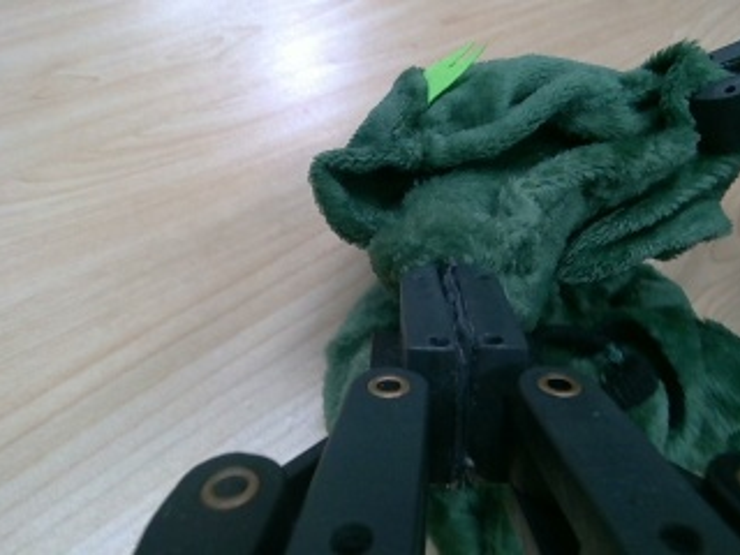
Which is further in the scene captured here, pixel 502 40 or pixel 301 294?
pixel 502 40

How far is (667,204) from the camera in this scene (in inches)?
6.00

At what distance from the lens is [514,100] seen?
0.527 ft

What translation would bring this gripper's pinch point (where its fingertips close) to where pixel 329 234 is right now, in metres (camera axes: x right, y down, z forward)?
(-0.033, -0.027, 0.119)

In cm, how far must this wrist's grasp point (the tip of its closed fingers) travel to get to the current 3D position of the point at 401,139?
5.6

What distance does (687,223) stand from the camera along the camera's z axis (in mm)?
156

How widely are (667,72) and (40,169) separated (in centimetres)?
26.0

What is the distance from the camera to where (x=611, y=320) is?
18.1cm

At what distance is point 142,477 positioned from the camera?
172mm

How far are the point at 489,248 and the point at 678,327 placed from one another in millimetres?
110

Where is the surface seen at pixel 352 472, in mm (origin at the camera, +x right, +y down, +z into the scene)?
(-2, 22, 56)

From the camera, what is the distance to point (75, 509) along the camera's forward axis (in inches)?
6.50

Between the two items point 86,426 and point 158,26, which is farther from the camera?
point 158,26

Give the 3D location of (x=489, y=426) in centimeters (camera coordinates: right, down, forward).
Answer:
(1.9, 2.3, 7.8)

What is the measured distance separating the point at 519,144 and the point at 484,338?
0.10 meters

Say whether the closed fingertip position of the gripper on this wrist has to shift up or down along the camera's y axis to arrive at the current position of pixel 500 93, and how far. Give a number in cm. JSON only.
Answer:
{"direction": "up", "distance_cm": 6.6}

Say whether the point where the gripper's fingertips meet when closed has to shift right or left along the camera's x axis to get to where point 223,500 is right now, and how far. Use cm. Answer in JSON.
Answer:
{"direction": "left", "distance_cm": 3.1}

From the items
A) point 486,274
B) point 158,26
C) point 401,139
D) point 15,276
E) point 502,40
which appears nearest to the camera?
point 486,274

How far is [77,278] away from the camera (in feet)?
0.69

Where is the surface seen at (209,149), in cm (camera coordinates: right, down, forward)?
(-8.0, -6.4, 25.3)

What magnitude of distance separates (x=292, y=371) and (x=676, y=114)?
158 mm

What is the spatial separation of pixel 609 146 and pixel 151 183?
7.72 inches

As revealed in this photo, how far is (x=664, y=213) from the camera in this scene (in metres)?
0.15

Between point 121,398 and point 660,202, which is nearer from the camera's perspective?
point 660,202

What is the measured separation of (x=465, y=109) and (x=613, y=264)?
0.07m

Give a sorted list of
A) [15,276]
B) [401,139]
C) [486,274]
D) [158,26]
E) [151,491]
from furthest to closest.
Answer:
[158,26], [15,276], [151,491], [401,139], [486,274]

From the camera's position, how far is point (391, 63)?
1.000 ft
